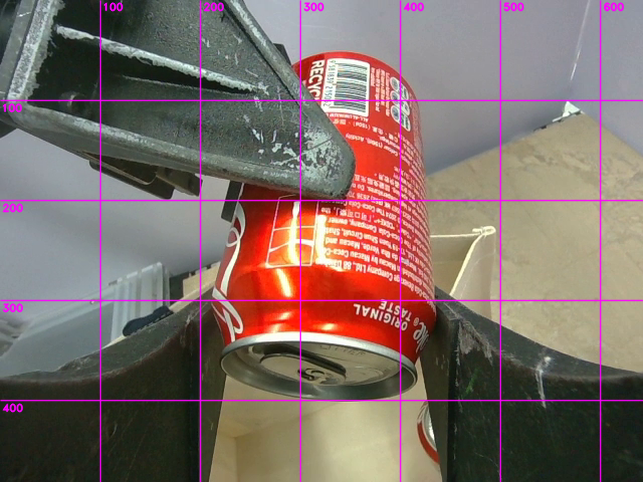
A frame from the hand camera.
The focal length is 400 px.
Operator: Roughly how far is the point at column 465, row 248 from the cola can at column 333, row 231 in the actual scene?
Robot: 180 mm
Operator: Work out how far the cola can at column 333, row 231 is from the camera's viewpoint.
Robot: 99 mm
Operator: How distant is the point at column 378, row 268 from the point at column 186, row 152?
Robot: 55 mm
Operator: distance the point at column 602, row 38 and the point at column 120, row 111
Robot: 670 mm
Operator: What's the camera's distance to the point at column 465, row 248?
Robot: 256 mm
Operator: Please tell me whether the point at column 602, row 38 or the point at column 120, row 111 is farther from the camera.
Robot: the point at column 602, row 38
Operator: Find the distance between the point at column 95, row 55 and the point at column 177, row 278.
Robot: 634 mm
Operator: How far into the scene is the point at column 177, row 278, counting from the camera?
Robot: 690 mm
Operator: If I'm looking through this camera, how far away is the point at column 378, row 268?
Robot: 98 mm
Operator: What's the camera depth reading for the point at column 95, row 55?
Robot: 100 mm
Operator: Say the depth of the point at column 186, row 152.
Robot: 97 mm
